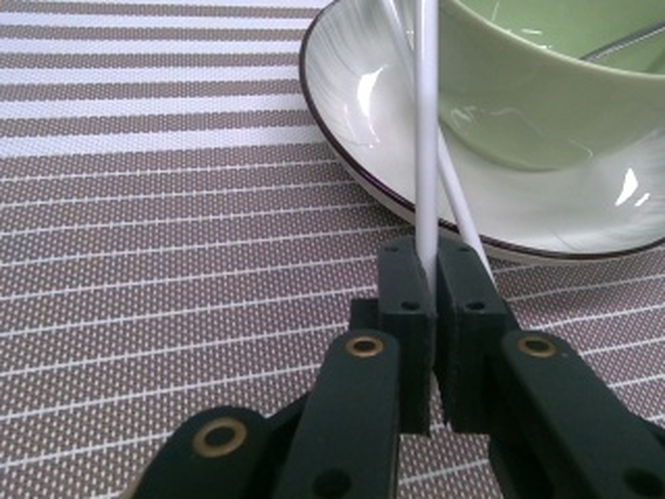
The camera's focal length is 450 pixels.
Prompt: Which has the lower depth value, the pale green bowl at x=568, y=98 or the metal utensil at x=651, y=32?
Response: the pale green bowl

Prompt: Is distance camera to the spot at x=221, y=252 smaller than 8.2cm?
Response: no

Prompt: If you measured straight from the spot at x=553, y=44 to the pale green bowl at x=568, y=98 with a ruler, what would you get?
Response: about 9.6cm

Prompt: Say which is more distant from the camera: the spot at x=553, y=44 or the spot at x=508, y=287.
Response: the spot at x=553, y=44

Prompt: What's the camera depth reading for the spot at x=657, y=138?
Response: about 19.5cm

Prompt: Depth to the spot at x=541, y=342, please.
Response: about 7.0cm

